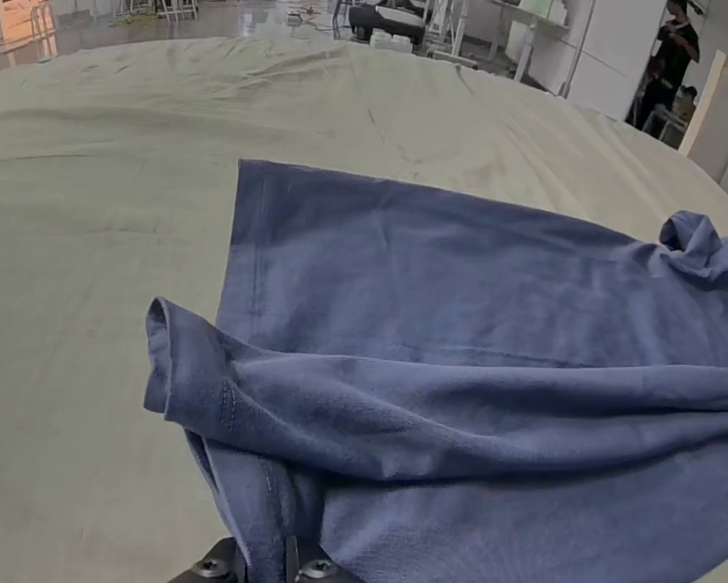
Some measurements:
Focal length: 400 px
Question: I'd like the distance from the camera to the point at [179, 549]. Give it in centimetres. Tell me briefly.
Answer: Depth: 11.3 cm.

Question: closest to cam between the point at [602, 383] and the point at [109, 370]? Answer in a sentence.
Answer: That would be the point at [109, 370].

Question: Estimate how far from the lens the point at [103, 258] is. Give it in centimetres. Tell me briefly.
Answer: 20.8 cm or so.

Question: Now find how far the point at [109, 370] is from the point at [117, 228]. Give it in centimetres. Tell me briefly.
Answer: Somewhere around 11.6 cm.

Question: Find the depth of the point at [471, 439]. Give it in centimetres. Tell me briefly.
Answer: About 15.1 cm from the camera.

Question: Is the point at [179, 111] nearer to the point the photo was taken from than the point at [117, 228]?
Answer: No

